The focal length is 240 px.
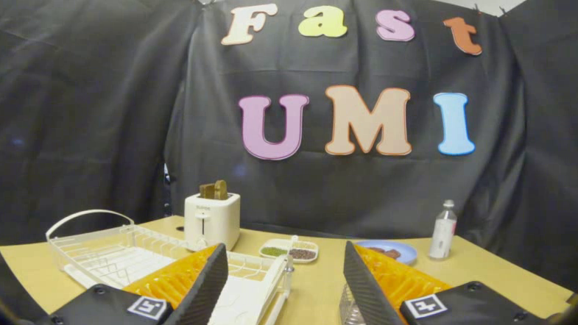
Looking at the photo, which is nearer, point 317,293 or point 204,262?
point 204,262

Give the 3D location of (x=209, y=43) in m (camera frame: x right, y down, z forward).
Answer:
(-0.423, -0.719, 1.072)

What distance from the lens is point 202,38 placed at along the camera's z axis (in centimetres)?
108.1

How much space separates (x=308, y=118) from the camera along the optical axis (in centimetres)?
103.9

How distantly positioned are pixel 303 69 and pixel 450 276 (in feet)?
3.561

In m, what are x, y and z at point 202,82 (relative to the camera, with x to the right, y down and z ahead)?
(-0.424, -0.445, 1.066)

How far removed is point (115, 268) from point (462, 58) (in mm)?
1640

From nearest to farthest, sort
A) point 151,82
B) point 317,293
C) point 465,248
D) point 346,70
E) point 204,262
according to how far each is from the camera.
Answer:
point 204,262 → point 317,293 → point 465,248 → point 151,82 → point 346,70

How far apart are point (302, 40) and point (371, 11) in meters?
0.457

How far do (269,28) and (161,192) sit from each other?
3.602 feet

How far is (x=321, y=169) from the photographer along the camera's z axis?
1023 mm

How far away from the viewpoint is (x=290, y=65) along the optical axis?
1.057 m

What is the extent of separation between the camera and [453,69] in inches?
35.74

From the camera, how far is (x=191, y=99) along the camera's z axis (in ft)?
3.477

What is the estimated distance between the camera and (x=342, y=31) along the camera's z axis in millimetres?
1027

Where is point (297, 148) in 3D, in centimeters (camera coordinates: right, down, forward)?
(3.8, -6.8, 104.5)

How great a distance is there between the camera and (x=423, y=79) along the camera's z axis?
3.098 ft

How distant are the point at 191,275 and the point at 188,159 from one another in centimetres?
103.8

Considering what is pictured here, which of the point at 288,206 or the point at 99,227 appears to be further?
the point at 288,206

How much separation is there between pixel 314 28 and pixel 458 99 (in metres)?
0.828

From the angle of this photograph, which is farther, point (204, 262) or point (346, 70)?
point (346, 70)

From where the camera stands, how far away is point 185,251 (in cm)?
57.7

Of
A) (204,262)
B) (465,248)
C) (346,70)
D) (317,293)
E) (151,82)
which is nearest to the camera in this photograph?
(204,262)
